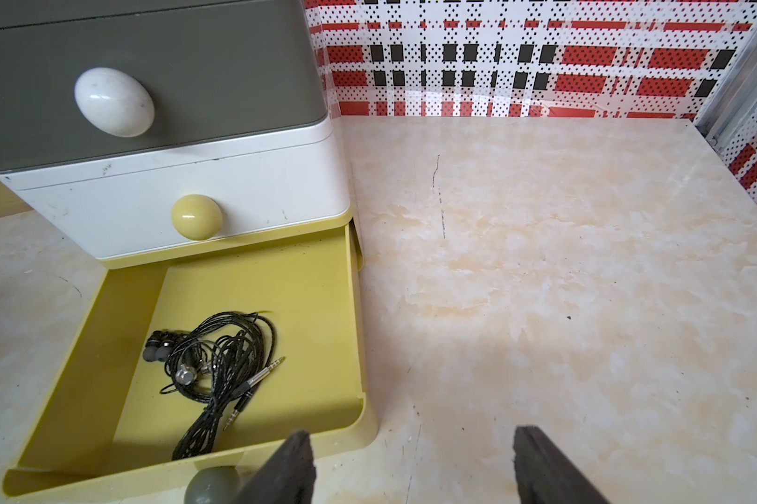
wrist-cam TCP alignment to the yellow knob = Left by 143 mm and up by 31 mm
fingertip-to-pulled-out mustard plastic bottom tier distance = 268 mm
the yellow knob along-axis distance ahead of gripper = 137 mm
